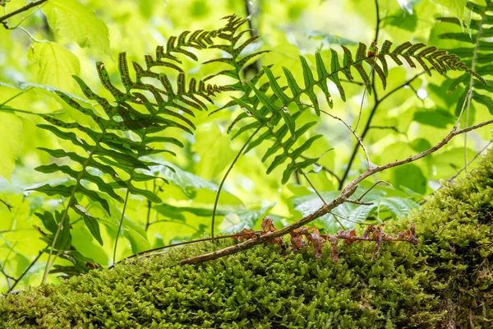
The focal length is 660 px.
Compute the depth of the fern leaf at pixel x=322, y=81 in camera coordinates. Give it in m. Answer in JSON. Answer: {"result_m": 0.460}
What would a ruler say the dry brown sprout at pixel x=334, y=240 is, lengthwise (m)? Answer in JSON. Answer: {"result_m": 0.126}
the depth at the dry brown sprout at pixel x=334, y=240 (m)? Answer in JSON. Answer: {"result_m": 0.435}
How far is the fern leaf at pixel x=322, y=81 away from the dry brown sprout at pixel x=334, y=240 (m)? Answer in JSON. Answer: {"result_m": 0.112}
